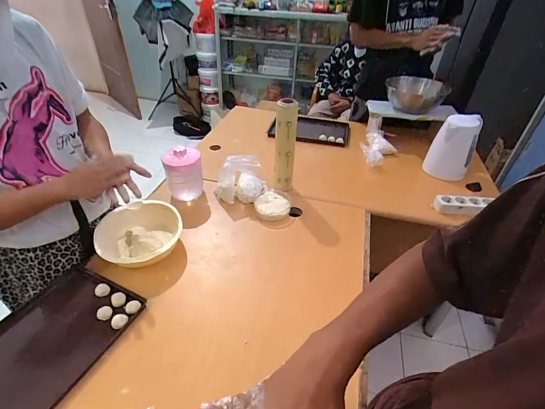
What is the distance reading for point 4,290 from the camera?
2.542ft

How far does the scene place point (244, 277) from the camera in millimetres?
841

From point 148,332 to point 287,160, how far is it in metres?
0.665

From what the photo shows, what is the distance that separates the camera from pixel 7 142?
0.645m

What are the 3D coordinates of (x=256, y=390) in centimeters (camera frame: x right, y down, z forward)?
(-1.7, 19.9, 32.8)

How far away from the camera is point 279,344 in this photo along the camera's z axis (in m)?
0.796

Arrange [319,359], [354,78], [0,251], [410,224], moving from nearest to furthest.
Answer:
[319,359]
[0,251]
[410,224]
[354,78]

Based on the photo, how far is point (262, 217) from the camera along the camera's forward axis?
38.17 inches

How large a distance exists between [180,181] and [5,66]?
19.59 inches

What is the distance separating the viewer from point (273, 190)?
1.065m

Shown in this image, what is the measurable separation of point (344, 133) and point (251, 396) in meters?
1.366

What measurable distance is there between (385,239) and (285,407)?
2.792 ft

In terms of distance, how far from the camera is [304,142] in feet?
4.358

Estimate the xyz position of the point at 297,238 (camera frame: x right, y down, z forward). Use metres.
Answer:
(0.075, 0.103, 0.927)

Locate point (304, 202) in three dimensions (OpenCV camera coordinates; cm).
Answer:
(10.8, -0.6, 103.6)

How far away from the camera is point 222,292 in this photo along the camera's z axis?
805 millimetres

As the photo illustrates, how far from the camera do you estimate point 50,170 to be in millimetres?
721

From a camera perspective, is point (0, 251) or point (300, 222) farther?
point (300, 222)

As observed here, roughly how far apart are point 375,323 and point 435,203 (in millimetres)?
825

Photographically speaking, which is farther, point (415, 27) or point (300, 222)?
point (415, 27)

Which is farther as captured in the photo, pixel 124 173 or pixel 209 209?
pixel 209 209

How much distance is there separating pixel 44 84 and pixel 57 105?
49 mm

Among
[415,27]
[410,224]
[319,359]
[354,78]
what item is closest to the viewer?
[319,359]
